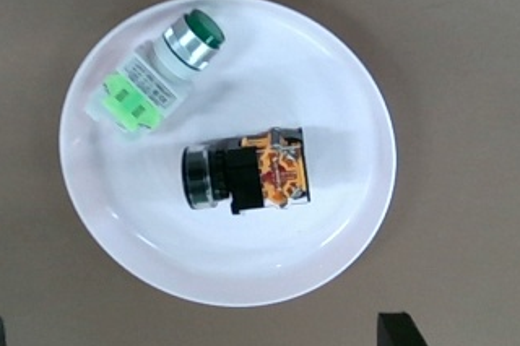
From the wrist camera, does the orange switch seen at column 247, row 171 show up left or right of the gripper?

The orange switch seen at column 247, row 171? right.

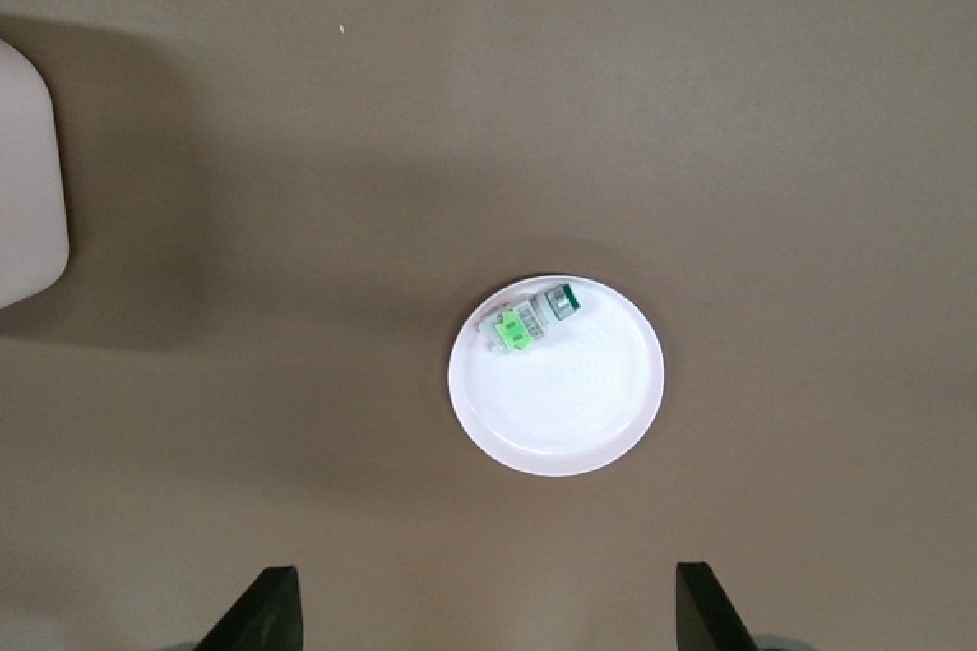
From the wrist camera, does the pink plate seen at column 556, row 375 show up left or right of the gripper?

The pink plate seen at column 556, row 375? right.

